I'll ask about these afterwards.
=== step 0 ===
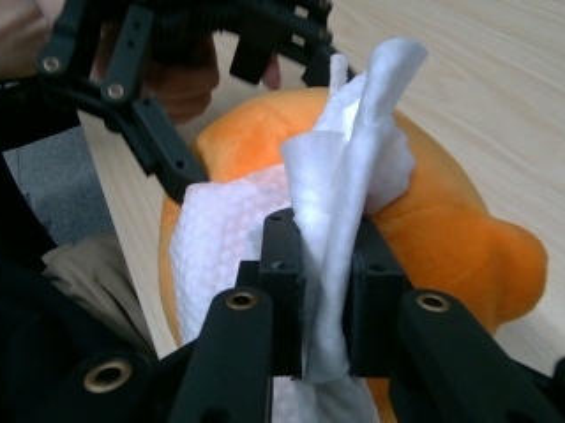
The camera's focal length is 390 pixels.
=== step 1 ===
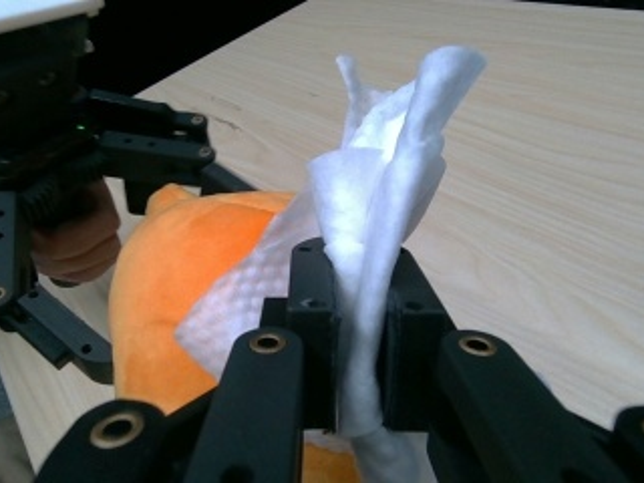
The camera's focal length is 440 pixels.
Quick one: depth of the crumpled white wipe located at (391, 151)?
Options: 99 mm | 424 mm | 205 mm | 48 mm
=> 99 mm
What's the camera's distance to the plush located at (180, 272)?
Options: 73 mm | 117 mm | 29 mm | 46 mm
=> 117 mm
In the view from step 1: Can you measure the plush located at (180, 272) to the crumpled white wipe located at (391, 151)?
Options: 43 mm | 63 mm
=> 63 mm
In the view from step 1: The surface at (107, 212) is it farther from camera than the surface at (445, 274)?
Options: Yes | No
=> No
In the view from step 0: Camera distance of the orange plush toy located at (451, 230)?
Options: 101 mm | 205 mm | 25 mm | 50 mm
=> 101 mm
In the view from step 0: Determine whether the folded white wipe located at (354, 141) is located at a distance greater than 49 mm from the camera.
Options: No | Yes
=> Yes
